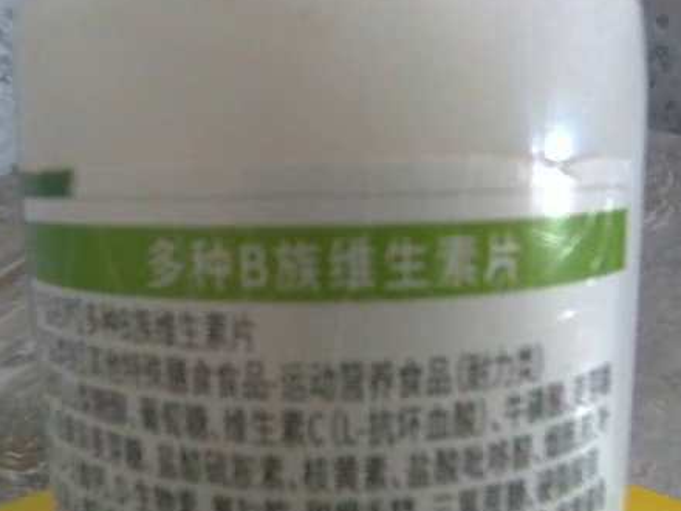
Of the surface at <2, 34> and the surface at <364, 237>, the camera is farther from the surface at <2, 34>.
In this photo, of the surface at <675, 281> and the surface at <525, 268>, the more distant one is the surface at <675, 281>.
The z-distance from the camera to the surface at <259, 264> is 4.3 cm.
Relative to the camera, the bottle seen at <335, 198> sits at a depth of 4.2 cm.
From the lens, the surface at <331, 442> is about 4.3 cm away.
